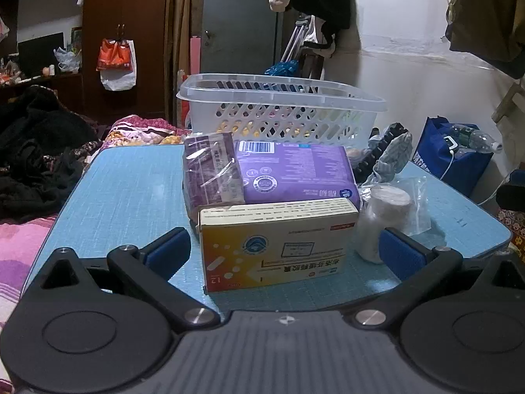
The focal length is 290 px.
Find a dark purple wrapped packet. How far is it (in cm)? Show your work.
Position in the image: (212, 173)
Opposite edges: (183, 180), (237, 168)
Span in the image = sqrt((237 - 183)**2 + (180 - 168)**2) = 55 px
Actual span ~ 4.4 cm
Distance from the camera = focal length * actual span / span in the image = 290 * 4.4 / 55 = 23.2 cm
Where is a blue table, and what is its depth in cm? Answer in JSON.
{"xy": [128, 190], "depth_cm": 33.7}
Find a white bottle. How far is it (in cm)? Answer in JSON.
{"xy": [378, 219], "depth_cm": 24.3}
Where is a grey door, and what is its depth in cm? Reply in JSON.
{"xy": [237, 12], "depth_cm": 249.3}
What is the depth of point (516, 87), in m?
0.59
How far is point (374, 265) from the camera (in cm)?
26.1
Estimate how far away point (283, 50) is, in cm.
274.3
